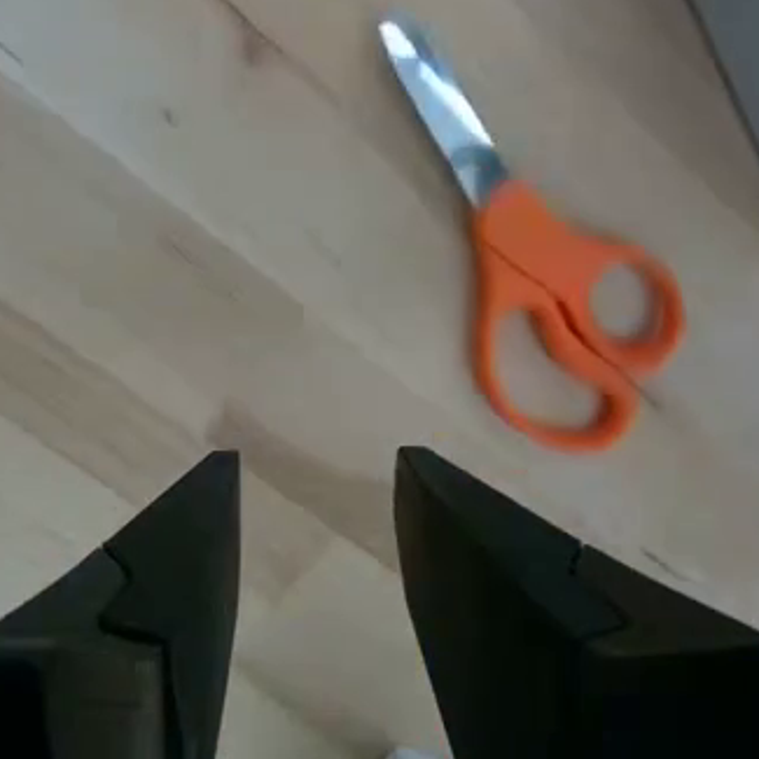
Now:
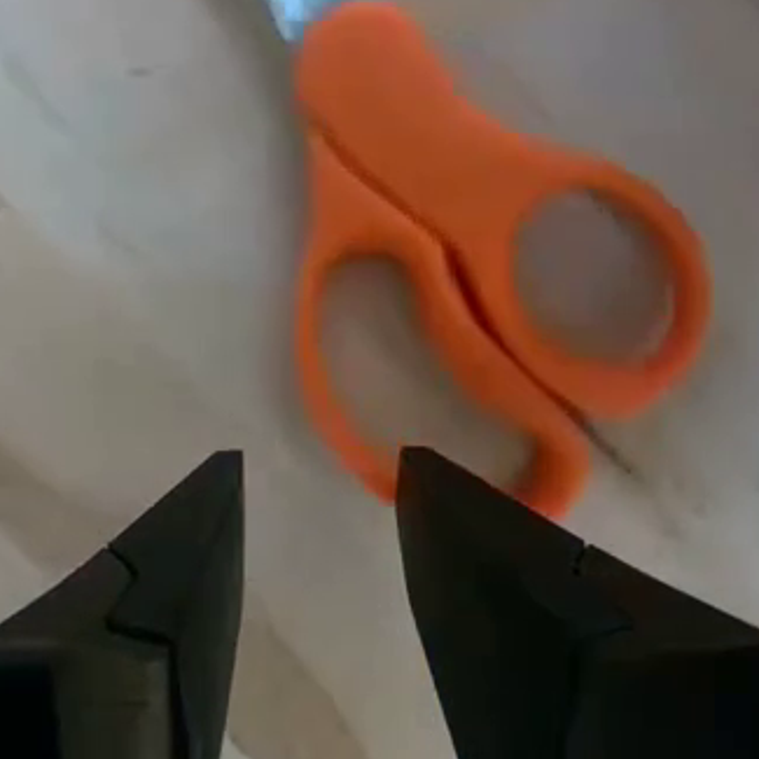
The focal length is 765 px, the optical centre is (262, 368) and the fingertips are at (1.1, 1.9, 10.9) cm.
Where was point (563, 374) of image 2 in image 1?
[616, 355]
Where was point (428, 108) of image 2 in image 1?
[548, 229]
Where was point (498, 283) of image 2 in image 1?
[582, 313]
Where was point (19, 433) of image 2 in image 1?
[313, 444]
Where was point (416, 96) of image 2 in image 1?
[543, 225]
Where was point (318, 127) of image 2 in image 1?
[493, 249]
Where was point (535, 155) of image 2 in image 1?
[600, 244]
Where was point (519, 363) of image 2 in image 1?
[594, 350]
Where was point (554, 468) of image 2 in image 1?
[621, 408]
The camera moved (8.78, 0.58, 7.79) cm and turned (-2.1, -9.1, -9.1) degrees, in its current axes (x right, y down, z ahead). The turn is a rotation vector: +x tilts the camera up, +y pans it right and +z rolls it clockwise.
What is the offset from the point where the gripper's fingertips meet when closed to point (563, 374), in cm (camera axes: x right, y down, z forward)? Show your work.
Same point in image 1: (616, 355)
Lens distortion: small
Corrected for the turn = (616, 355) rotated by (2.1, 9.1, 9.1) degrees = (776, 396)
Shift in x = 776 - 563 = 213 px
Pixels from centre = 776 - 262 = 514 px
Depth = (focal length · move right - pixels from centre · move ahead) / shift = (765 · 8.78 - 514 · 7.79) / 213 = (6716.7 - 4004.06) / 213 = 2712.64 / 213 = 12.7 cm
Right of the camera = (x - centre x) · depth / focal length = (563 - 262) · 12.7 / 765 = 5.0 cm
Down from the camera = (y - centre y) · depth / focal length = (374 - 368) · 12.7 / 765 = 0.1 cm
Offset = (right, down, depth) - fingertips = (5.0, 0.1, 12.7) - (1.1, 1.9, 10.9) = (3.9, -1.8, 1.8) cm
Between the fingers? no
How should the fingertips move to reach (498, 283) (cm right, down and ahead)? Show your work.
Same point in image 1: (582, 313)
Lens distortion: small
Corrected for the turn = (582, 313) rotated by (2.1, 9.1, 9.1) degrees = (744, 345)
Shift in x = 744 - 498 = 246 px
Pixels from centre = 744 - 262 = 482 px
Depth = (focal length · move right - pixels from centre · move ahead) / shift = (765 · 8.78 - 482 · 7.79) / 246 = (6716.7 - 3754.78) / 246 = 2961.92 / 246 = 12.0 cm
Right of the camera = (x - centre x) · depth / focal length = (498 - 262) · 12.0 / 765 = 3.7 cm
Down from the camera = (y - centre y) · depth / focal length = (283 - 368) · 12.0 / 765 = -1.3 cm
Offset = (right, down, depth) - fingertips = (3.7, -1.3, 12.0) - (1.1, 1.9, 10.9) = (2.6, -3.2, 1.1) cm
Between the fingers? no
